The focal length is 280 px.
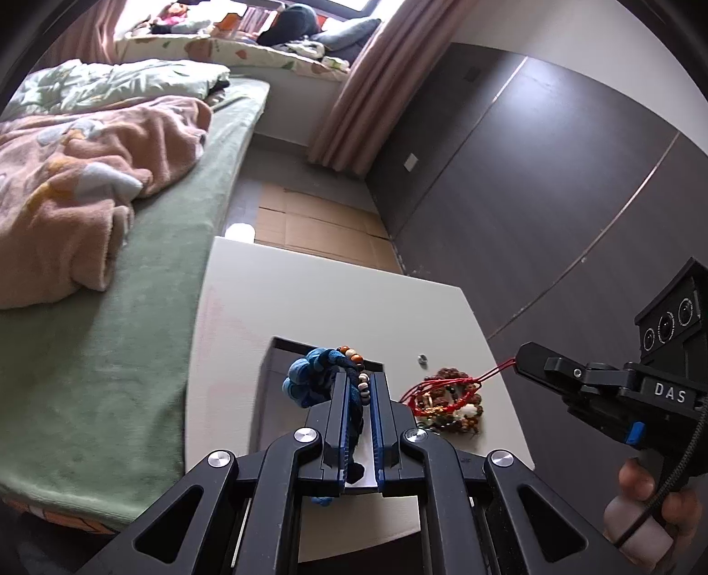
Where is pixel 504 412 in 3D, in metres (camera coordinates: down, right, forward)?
(0.186, 0.229, 0.349)

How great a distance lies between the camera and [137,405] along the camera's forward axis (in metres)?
0.169

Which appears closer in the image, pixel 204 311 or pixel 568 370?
pixel 568 370

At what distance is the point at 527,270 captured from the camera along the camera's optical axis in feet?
2.407

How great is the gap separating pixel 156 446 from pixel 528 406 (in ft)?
2.758

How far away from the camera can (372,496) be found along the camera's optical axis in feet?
0.676

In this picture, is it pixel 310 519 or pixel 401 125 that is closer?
pixel 310 519

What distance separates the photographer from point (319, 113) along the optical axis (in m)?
1.482

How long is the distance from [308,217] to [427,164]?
25.23 inches

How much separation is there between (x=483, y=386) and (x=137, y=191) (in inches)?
22.30

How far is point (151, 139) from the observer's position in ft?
1.028

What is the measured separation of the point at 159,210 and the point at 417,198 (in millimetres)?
1191

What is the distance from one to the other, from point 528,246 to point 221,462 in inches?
35.75

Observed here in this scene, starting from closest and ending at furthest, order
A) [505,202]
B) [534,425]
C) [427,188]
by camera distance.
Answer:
[534,425]
[505,202]
[427,188]

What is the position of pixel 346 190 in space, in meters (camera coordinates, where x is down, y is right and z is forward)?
(-0.591, -0.049, 1.641)

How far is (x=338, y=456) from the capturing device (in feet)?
0.229

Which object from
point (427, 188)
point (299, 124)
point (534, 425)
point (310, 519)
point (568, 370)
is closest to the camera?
point (568, 370)

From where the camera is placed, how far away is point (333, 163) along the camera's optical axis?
64.44 inches

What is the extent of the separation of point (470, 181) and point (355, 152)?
894mm

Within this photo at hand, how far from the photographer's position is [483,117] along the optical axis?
94.8 centimetres

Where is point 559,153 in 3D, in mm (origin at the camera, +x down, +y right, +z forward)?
(-444, 648, 639)

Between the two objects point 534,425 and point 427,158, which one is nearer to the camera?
point 534,425

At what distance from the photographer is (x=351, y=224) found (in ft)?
4.617
